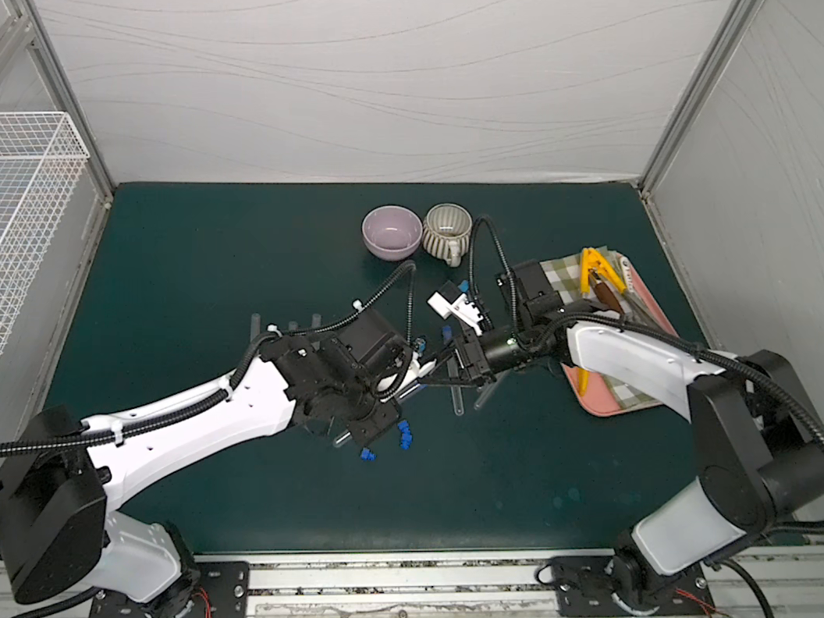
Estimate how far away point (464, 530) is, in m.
0.793
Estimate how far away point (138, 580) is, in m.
0.591
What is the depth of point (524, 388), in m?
0.932
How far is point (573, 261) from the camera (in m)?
1.090
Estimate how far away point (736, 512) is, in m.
0.479
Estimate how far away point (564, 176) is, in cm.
127.4
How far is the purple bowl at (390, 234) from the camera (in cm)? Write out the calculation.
Edge pixels: (360, 234), (421, 234)
Actual size ≈ 11.7 cm
Size in the image = 421 - 360 = 61 px
Focal length ≈ 570 px
Distance from the camera = focal length · actual size / size in the image = 570 · 11.7 / 61 = 109.3 cm
